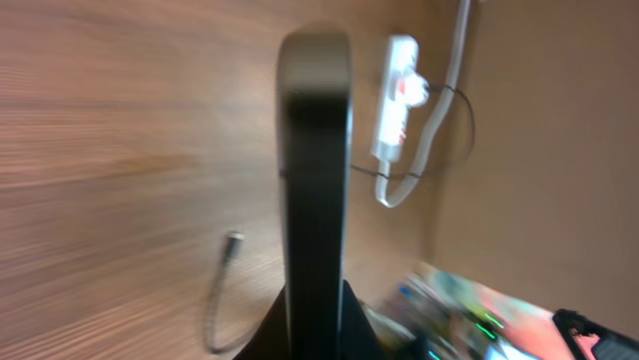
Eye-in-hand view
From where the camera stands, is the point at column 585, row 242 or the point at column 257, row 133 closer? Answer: point at column 257, row 133
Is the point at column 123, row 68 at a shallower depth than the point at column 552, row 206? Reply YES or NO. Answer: YES.
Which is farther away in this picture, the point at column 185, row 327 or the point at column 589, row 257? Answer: point at column 589, row 257
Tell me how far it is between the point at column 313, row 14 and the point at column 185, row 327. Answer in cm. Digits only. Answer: 38.5
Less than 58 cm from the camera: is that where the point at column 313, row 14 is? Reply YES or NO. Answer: YES.
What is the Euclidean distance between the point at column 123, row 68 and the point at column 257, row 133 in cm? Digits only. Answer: 14.5
